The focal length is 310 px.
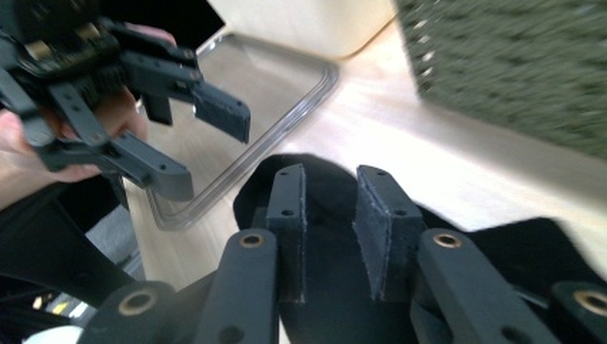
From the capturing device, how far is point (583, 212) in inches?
5.06

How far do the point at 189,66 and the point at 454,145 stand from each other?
0.555ft

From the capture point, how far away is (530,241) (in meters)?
0.101

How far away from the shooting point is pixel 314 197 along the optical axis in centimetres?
19.4

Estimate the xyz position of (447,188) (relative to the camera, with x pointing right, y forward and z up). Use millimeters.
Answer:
(76, 163, -9)

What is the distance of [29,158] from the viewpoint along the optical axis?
19.3cm

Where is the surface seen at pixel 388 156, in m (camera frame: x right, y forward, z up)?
(0.053, 0.194, 0.009)

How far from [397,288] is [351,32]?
0.238 metres

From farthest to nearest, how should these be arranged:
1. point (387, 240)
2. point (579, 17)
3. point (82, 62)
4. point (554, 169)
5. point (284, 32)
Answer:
point (284, 32), point (82, 62), point (554, 169), point (579, 17), point (387, 240)

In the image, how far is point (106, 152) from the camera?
147 millimetres

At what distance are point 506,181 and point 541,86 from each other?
0.148 feet

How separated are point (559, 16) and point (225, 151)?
0.243 metres

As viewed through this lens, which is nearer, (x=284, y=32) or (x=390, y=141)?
(x=390, y=141)

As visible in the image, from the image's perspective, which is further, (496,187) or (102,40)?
(102,40)

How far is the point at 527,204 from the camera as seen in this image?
5.53 inches

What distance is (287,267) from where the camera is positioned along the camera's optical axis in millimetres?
71

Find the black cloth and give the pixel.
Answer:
(322,172)

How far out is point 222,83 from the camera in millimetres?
375
